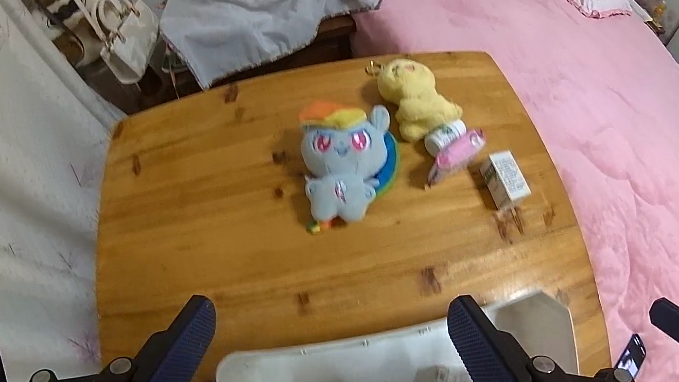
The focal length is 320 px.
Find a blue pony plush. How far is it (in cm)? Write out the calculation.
Position in the image: (346, 165)
Opposite edges: (344, 106), (356, 221)
Size in the image = √((356 - 344)² + (221 - 106)²) = 116 px
True size ≈ 11.9 cm
Distance = focal length × true size / size in the image = 320 × 11.9 / 116 = 32.8 cm
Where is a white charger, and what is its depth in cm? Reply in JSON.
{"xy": [505, 180], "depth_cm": 32.0}
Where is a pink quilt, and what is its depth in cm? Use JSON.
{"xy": [559, 65], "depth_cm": 59.5}
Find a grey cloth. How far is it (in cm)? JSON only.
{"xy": [261, 3], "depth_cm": 64.7}
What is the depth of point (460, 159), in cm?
32.4
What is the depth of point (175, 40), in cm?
59.5
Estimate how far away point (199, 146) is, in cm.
40.2
